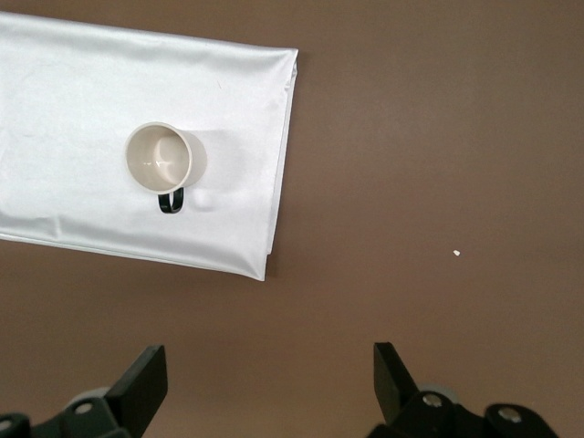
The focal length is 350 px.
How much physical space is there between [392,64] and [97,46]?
1.453 ft

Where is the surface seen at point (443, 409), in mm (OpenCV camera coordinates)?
(43, 54, 100)

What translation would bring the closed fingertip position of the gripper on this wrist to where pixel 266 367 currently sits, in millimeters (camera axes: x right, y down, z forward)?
(-35, 188, 431)

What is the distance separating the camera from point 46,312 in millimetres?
602

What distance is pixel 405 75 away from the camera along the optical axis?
20.20 inches

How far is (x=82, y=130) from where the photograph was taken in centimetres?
55.1

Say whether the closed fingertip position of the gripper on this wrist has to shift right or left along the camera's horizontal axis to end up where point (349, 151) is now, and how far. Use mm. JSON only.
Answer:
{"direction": "right", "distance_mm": 94}

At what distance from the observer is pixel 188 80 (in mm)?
530

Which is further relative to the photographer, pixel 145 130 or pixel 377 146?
pixel 377 146

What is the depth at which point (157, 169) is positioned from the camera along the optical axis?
1.806ft

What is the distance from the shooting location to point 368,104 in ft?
1.713

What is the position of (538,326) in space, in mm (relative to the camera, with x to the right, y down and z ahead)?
(390, 169, 558)

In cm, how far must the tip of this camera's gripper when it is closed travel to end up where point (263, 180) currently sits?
40.3

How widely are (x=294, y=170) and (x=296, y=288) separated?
0.190 meters

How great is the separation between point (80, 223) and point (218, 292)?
0.821 feet

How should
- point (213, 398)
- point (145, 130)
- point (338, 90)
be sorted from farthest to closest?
point (213, 398) > point (338, 90) > point (145, 130)

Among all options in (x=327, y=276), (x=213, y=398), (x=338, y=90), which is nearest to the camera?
(x=338, y=90)

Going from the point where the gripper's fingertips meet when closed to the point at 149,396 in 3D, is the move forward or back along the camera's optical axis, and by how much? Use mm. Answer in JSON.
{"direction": "back", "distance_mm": 32}

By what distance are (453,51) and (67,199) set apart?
0.634 meters

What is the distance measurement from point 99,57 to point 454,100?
21.10 inches

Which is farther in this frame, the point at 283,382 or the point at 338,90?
the point at 283,382

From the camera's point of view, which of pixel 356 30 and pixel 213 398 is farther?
pixel 213 398

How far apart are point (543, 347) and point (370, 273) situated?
30.5 centimetres

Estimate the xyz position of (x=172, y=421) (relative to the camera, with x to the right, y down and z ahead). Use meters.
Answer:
(-0.215, 0.356, 0.621)

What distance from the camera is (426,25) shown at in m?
0.501

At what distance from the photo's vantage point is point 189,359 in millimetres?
600

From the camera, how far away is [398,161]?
53.2cm
